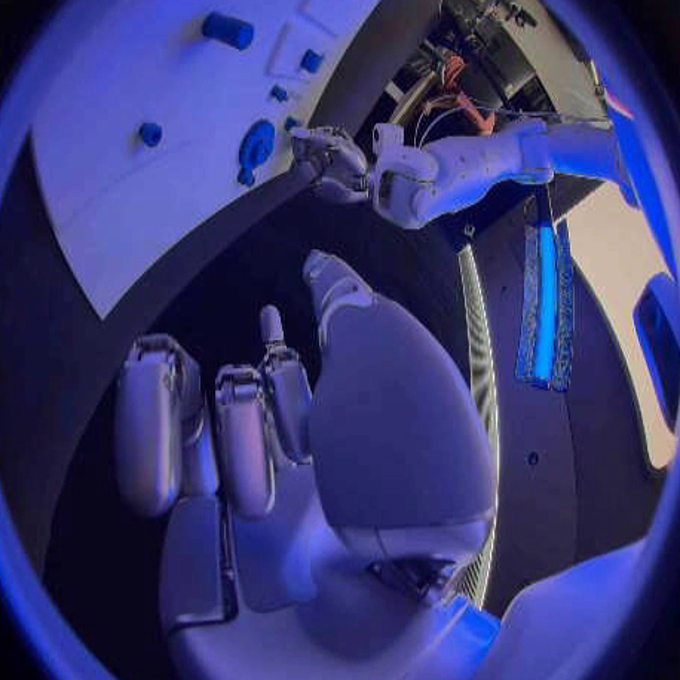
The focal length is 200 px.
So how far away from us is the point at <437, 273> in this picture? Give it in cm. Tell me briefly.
The camera is separated from the point at <437, 273> by 172.7 cm.
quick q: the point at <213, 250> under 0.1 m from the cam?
no
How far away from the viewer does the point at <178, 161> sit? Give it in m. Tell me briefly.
The z-distance from the camera to the point at <178, 161> is 0.120 m.
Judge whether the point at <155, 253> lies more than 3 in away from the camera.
yes
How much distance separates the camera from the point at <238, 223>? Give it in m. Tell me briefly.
From where the picture was taken, the point at <238, 223> is about 0.336 m away.
